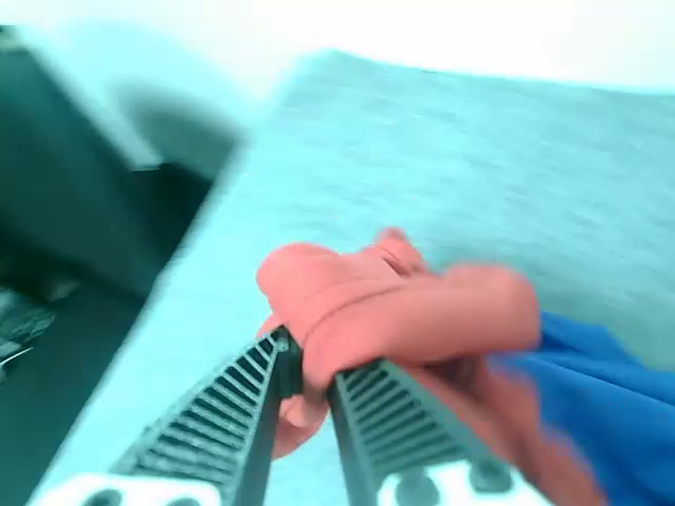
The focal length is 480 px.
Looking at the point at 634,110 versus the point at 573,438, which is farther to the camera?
the point at 634,110

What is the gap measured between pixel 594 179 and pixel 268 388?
1.261ft

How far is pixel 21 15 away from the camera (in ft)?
2.666

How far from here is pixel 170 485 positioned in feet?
0.241

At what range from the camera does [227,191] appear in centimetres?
53.0

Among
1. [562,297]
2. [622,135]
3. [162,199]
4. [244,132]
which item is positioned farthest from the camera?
[162,199]

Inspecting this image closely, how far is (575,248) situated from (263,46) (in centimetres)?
48.3

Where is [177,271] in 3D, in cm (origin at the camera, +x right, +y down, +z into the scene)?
(-16.4, 1.8, 49.5)

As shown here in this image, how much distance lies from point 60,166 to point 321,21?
1.995 ft

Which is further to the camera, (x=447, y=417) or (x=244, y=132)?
(x=244, y=132)

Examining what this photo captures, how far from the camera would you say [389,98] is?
0.521 m

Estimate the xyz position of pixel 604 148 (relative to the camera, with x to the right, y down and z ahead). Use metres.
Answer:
(0.231, -0.091, 0.410)

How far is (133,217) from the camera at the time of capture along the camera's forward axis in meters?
1.038

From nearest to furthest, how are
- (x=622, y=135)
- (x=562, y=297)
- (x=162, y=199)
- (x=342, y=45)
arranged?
(x=562, y=297) < (x=622, y=135) < (x=342, y=45) < (x=162, y=199)

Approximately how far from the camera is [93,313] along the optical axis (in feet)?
3.287

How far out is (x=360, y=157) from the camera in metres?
0.495

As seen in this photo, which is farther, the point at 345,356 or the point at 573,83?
the point at 573,83

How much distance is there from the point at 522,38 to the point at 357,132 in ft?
0.596

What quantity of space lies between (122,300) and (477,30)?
0.848 metres

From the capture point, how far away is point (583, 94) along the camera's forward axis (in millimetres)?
442

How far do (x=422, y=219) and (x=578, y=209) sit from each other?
127 millimetres

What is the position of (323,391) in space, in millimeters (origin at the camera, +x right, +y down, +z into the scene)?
(-3, 35, 121)

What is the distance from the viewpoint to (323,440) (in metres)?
0.368
